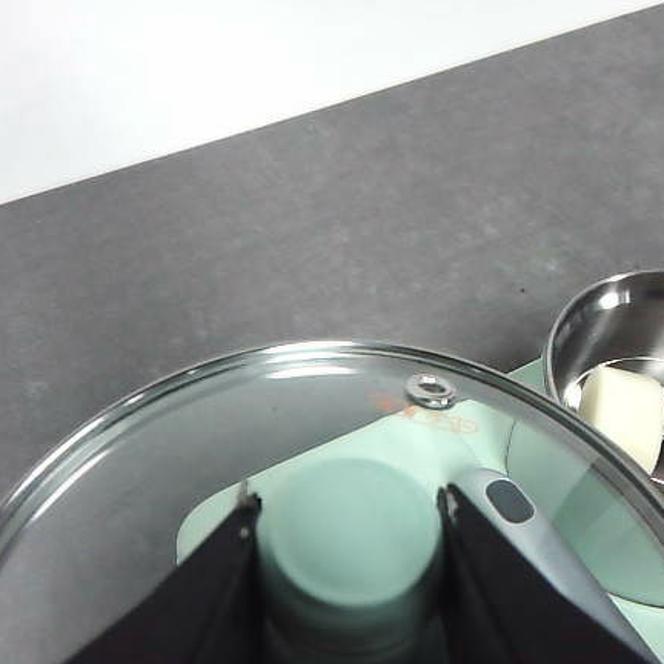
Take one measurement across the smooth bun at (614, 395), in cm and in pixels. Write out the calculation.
Physical size ≈ 4.8 cm
Edges: (587, 373), (663, 436)
Size in pixels = √((663 - 587)² + (436 - 373)²) = 99 px
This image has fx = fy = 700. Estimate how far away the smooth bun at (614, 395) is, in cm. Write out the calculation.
Depth = focal length × physical size / size in pixels = 700 × 4.8 / 99 = 33.9 cm
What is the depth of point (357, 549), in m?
0.09
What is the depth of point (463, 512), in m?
0.12
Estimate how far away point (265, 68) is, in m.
0.63
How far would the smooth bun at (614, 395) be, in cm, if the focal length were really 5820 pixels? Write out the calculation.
Depth = focal length × physical size / size in pixels = 5820 × 4.8 / 99 = 282.2 cm
